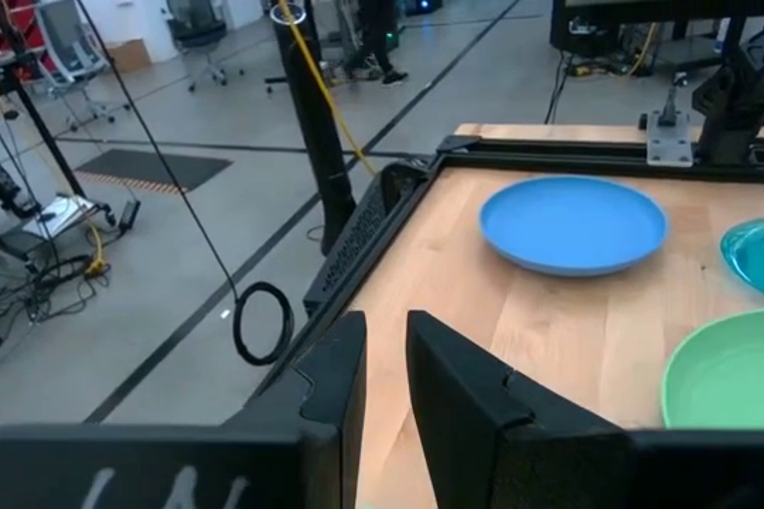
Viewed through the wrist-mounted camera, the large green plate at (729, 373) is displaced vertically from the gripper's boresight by 15.6 cm down.
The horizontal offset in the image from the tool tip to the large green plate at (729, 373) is 29.8 cm to the right.
